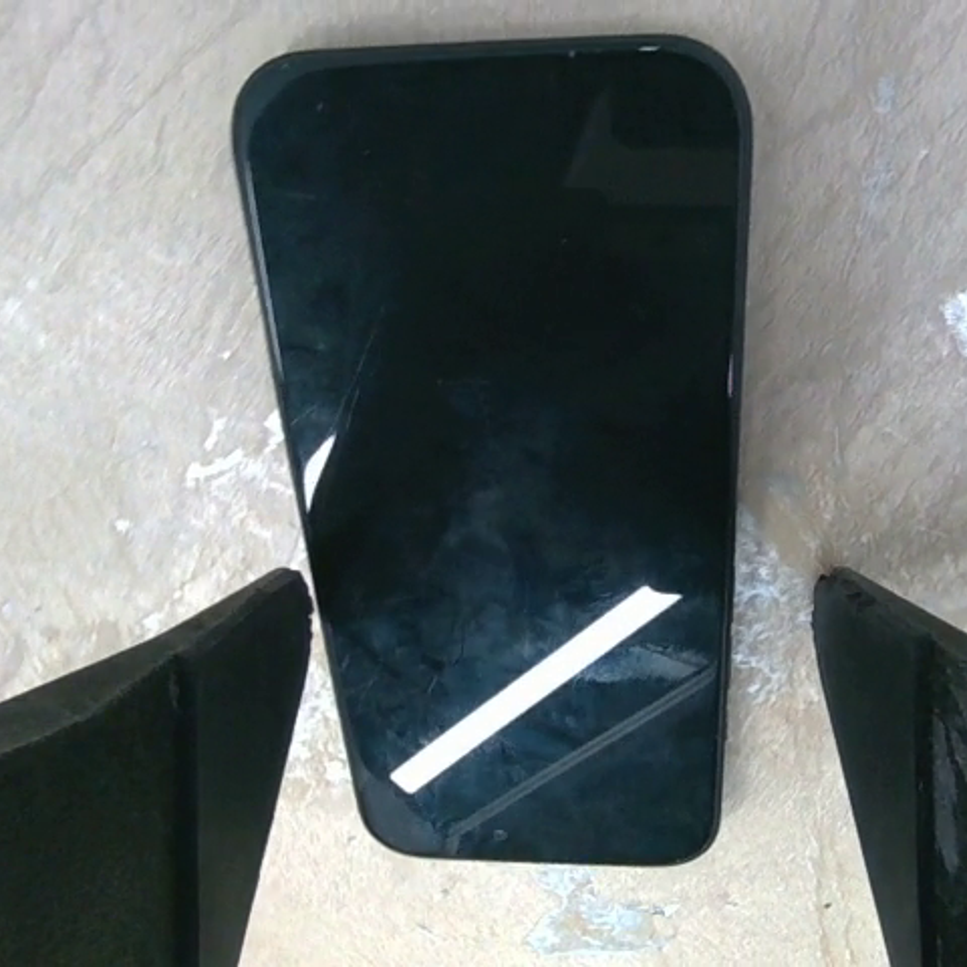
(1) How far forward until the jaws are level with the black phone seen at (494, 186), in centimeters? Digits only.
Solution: 2.9
